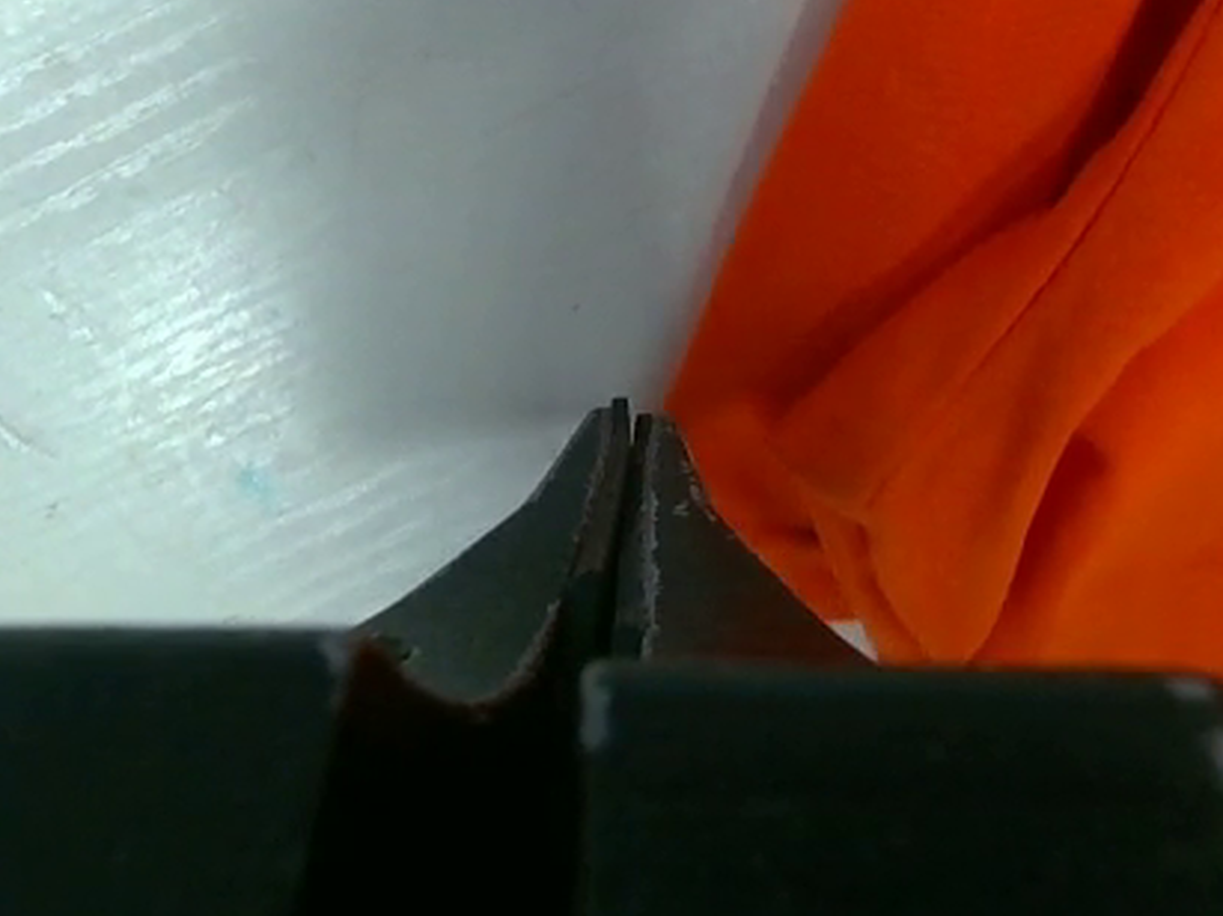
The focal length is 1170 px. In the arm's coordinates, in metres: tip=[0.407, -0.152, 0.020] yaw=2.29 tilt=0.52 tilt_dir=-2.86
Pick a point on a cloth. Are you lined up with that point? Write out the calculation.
Cloth: at (1173, 313)
Going straight down, the gripper lands at: (626, 409)
Offset right in the picture ≈ 0.062 m
Offset up in the picture ≈ 0.020 m
Picture right, in the arm's axes = (cos(yaw), sin(yaw)) = (cos(2.29), sin(2.29)) = (-0.659, 0.752)
Picture up, in the arm's axes = (-sin(yaw), cos(yaw)) = (-0.752, -0.659)
Move = offset right · picture right + offset up · picture up = 0.062 · (-0.659, 0.752) + 0.020 · (-0.752, -0.659) = (-0.056, 0.033) m
Goal = tip + move = (0.407, -0.152) + (-0.056, 0.033) = (0.351, -0.119) m
Distance to move = √((-0.056)² + 0.033²) = 0.065 m
Lined up (within 0.02 m)? 0.065 ≥ 0.02, so no
